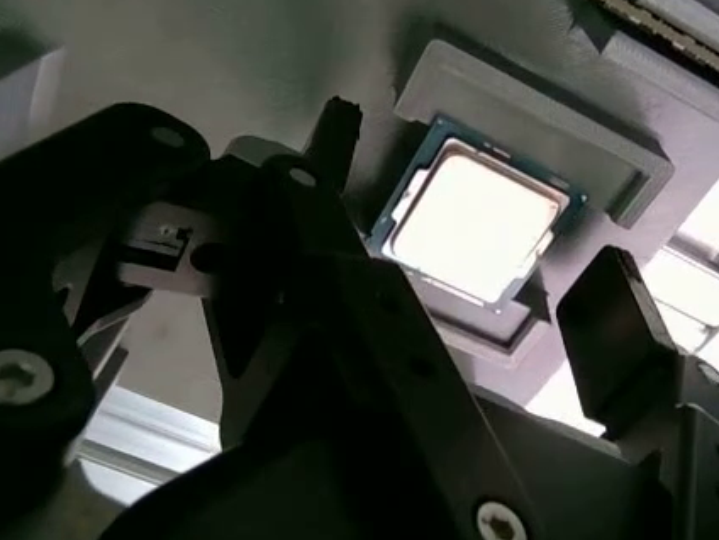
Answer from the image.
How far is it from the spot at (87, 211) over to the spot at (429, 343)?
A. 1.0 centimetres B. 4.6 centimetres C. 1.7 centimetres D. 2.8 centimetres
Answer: B
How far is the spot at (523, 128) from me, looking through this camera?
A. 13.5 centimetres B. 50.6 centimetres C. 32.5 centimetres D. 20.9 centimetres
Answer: A
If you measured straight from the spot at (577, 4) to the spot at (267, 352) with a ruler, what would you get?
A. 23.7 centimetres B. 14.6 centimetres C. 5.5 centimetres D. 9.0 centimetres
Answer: D
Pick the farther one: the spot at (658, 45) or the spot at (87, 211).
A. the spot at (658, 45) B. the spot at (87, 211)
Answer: A
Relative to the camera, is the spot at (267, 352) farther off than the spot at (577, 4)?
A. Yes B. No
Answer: B
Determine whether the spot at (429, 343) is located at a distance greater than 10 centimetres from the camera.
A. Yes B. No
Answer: B
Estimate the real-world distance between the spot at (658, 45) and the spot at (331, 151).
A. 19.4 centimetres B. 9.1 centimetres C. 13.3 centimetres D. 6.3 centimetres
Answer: D
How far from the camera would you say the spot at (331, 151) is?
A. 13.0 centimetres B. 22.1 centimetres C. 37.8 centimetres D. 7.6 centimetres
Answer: A
